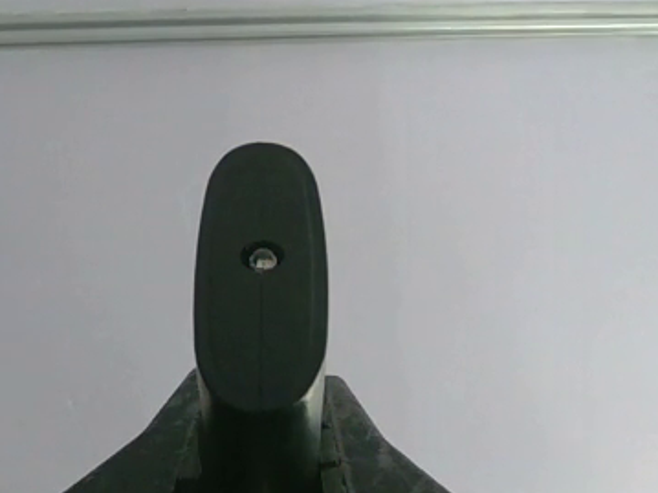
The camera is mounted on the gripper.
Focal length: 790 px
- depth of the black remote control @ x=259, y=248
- roughly 9.0 cm
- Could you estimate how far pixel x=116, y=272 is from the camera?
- roughly 85.6 cm
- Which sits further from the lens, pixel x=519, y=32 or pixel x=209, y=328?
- pixel x=519, y=32
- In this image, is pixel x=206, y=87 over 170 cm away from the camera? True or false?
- false
